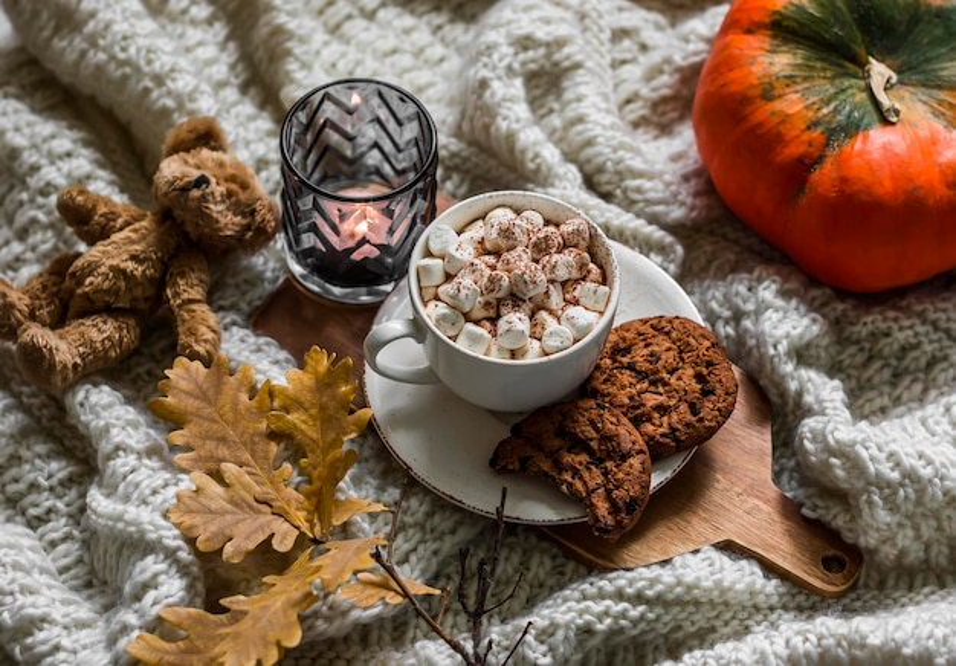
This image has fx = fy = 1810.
1. What's the real length of the glass candle holder, longest dimension (cm)?
about 11 cm
2. How wide is the white saucer from the gripper's point of view (cm)?
about 15 cm
3. I'd like to know the width of the glass candle holder. Use cm.
about 7 cm
